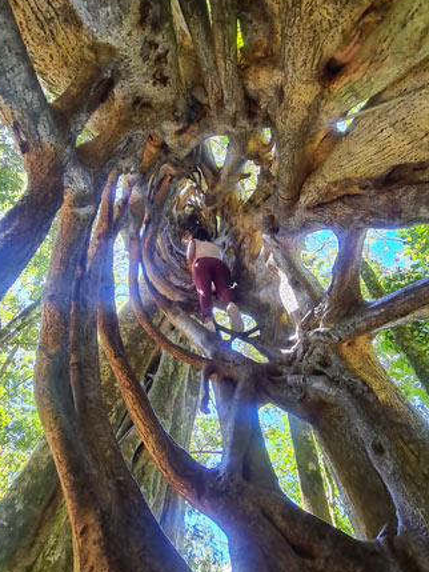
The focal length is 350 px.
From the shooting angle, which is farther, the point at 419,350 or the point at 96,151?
the point at 419,350

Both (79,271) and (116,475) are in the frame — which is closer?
(116,475)

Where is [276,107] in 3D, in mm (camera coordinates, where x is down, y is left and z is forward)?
(-1390, -472, 2684)

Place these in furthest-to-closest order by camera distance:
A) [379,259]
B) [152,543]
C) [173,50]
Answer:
1. [379,259]
2. [173,50]
3. [152,543]

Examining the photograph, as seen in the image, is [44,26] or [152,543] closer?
[152,543]

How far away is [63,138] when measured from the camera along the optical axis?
5.63ft

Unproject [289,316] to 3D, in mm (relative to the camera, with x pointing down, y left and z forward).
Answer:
(333, -825, 3948)

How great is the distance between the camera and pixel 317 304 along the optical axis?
9.76 ft

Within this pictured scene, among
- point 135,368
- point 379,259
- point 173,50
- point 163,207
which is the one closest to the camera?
point 173,50

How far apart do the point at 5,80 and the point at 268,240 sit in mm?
2903

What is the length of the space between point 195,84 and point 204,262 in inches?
84.9

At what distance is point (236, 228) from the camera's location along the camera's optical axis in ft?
17.3

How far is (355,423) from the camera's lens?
2081 millimetres

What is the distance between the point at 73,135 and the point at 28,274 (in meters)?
7.84

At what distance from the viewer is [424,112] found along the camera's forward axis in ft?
6.99

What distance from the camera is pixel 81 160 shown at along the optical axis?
210cm

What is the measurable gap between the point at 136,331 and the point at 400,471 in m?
3.23

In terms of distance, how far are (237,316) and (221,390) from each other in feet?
5.10

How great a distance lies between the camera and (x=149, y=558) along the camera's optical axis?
1226mm

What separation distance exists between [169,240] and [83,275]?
4150 millimetres

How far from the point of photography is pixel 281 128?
2674mm

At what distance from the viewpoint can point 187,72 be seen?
293 centimetres

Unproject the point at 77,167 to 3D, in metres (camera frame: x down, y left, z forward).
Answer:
(-0.70, 0.81, 1.99)
